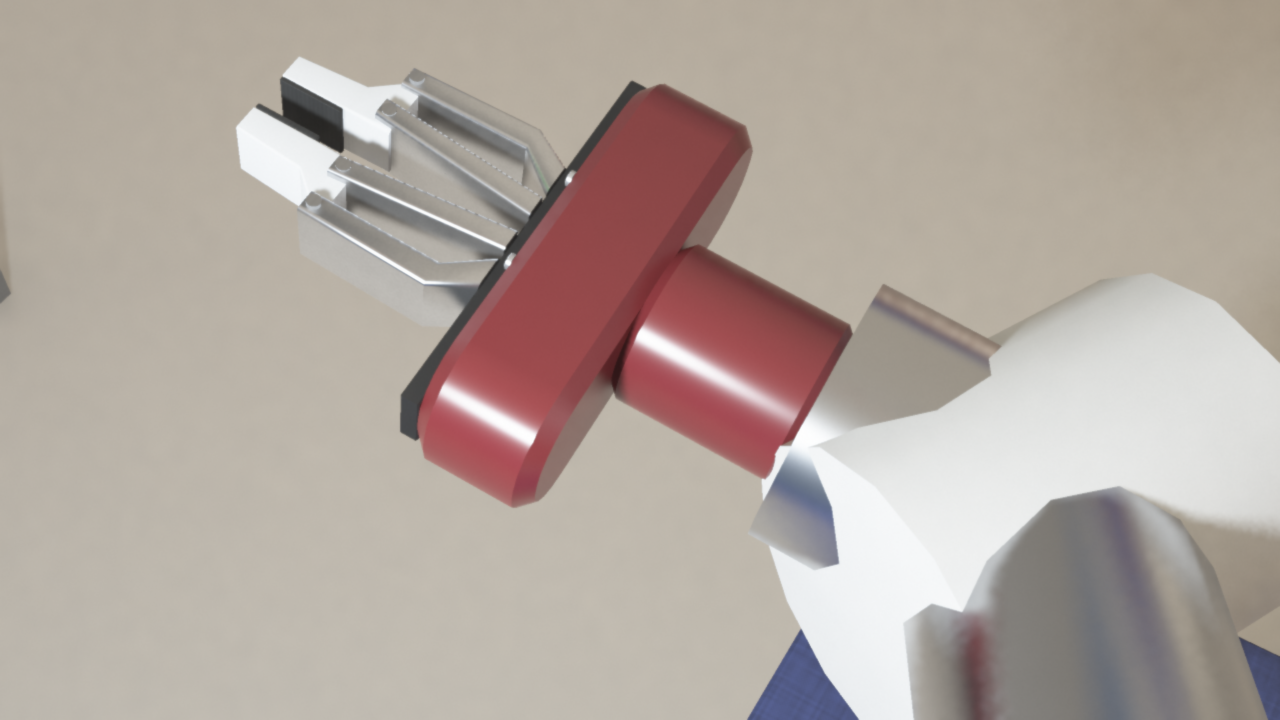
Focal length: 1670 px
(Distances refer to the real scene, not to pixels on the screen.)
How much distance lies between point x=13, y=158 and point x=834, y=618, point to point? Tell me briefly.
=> Roughly 154.6 centimeters.
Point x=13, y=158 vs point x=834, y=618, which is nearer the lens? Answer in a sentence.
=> Point x=834, y=618 sits closer.
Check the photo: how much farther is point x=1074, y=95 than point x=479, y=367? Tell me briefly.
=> Close to 146.0 centimeters.
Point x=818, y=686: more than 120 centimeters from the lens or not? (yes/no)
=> no
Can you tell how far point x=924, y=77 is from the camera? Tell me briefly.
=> About 191.2 centimeters.
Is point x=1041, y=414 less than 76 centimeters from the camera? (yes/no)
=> yes
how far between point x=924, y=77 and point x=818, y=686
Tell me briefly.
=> Just about 140.5 centimeters.
